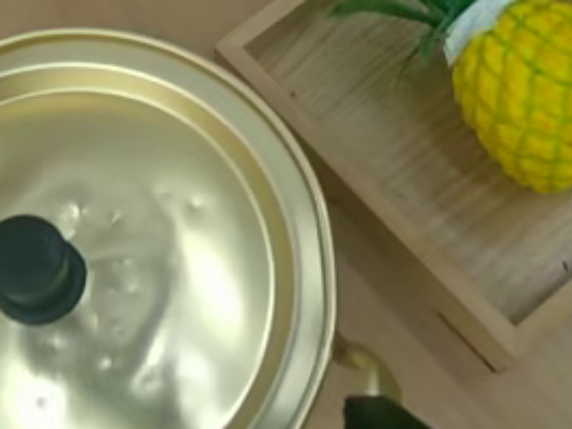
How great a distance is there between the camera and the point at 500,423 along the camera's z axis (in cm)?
30.3

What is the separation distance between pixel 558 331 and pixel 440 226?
5.7 centimetres

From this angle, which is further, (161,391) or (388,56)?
(388,56)

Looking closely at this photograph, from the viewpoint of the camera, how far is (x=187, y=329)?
0.782 feet

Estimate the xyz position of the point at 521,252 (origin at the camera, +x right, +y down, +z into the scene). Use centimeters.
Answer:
(8.5, 1.4, 31.6)

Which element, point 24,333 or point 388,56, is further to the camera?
point 388,56

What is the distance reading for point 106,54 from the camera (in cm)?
26.6

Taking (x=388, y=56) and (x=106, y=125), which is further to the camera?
(x=388, y=56)

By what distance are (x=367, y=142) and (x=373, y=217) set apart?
0.037 metres

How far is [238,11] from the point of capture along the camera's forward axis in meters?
0.359

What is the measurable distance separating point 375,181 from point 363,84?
42 mm

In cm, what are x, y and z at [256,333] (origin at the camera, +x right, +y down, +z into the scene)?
(-0.9, 3.4, 23.9)

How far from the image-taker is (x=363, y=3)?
0.310m

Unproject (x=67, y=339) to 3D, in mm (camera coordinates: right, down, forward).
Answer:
(-63, 36, 234)

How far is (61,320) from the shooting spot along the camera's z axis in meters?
0.235

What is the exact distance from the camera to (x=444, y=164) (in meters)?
0.327

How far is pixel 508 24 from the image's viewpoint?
28.7 cm

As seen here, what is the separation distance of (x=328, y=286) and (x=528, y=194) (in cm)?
11.8

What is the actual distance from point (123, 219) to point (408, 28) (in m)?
0.159

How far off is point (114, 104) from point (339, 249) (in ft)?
0.351

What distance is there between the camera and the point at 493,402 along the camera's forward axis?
0.306m
